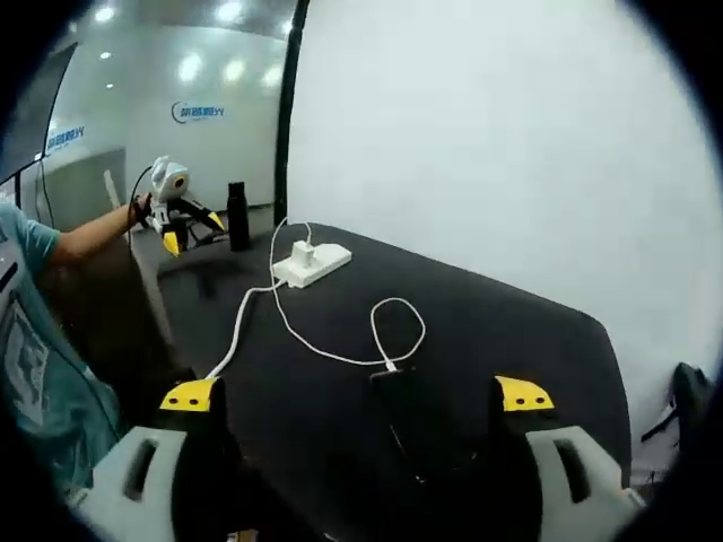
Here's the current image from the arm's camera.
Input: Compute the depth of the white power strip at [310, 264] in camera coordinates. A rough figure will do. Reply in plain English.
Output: The white power strip at [310, 264] sits about 21 in away.
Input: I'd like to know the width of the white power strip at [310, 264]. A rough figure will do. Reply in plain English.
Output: It's about 4 in across.
